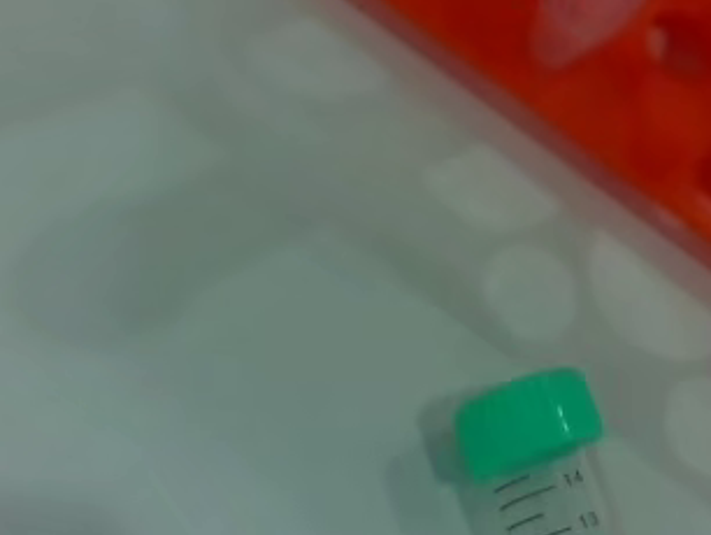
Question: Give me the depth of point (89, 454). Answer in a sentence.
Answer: Point (89, 454) is at a depth of 19.2 centimeters.

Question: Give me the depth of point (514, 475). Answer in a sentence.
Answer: Point (514, 475) is at a depth of 19.9 centimeters.

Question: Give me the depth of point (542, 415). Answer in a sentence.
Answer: Point (542, 415) is at a depth of 19.4 centimeters.

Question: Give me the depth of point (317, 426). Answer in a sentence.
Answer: Point (317, 426) is at a depth of 20.2 centimeters.

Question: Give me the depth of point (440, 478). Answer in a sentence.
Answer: Point (440, 478) is at a depth of 20.4 centimeters.

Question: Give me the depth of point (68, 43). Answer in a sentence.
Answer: Point (68, 43) is at a depth of 21.4 centimeters.

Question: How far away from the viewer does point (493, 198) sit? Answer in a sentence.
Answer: The photo places point (493, 198) at a depth of 22.4 centimeters.

